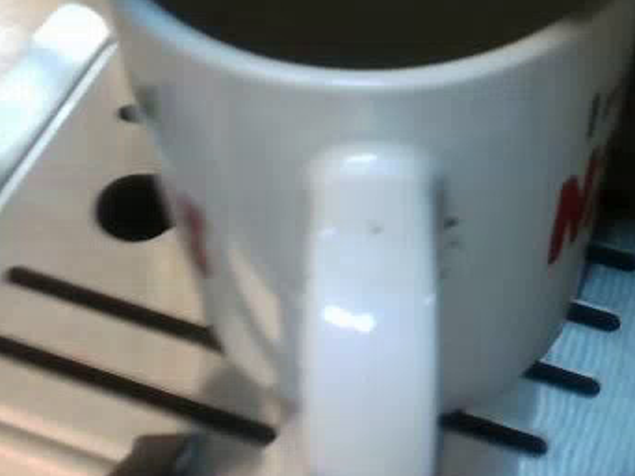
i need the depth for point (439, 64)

Looks like 14.0cm.

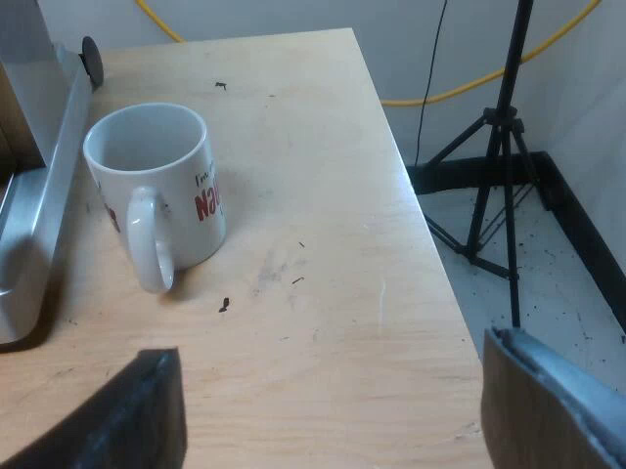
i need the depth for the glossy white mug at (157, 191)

Looks like 38.9cm.

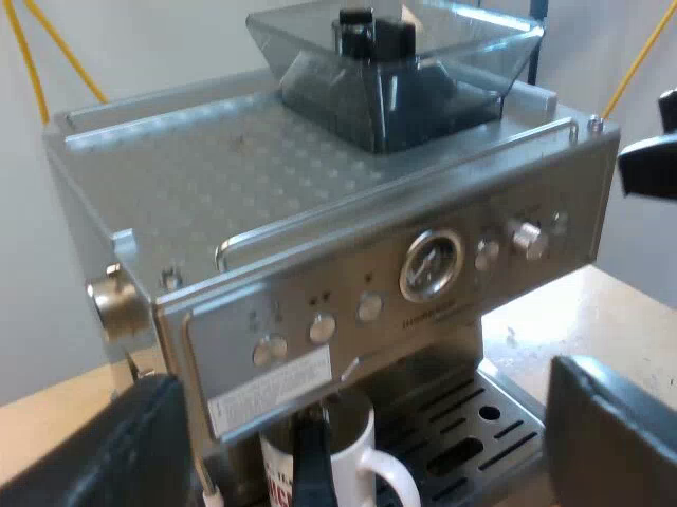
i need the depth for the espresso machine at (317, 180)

Looks like 36.0cm.

